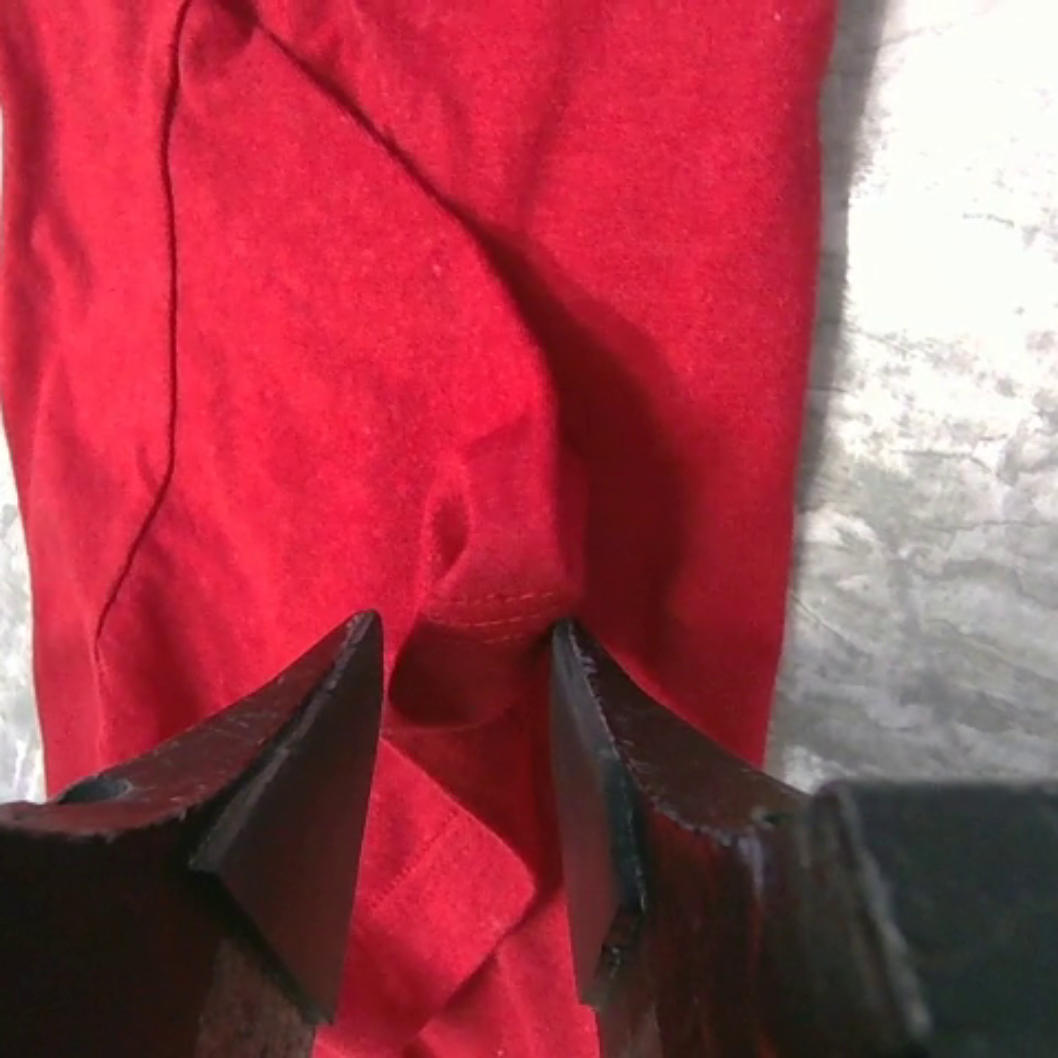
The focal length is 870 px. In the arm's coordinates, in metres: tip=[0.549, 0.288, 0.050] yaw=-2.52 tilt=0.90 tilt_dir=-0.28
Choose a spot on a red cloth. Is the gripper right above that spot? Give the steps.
Red cloth: pixel (404, 307)
Spot straight below the gripper: (469, 629)
Error right in the image ≈ -0.028 m
Error up in the image ≈ 0.055 m
Image right, in the arm's axes = (cos(yaw), sin(yaw)) = (cos(-2.52), sin(-2.52)) = (-0.813, -0.582)
Image up, in the arm's axes = (-sin(yaw), cos(yaw)) = (0.582, -0.813)
Move = error right * image right + error up * image up = -0.028 * (-0.813, -0.582) + 0.055 * (0.582, -0.813) = (0.055, -0.028) m
New position = tip + move = (0.549, 0.288) + (0.055, -0.028) = (0.604, 0.260) m
Distance to move = sqrt(0.055^2 + (-0.028)^2) = 0.062 m
Lined up (within 0.02 m)? 0.062 >= 0.02, so no
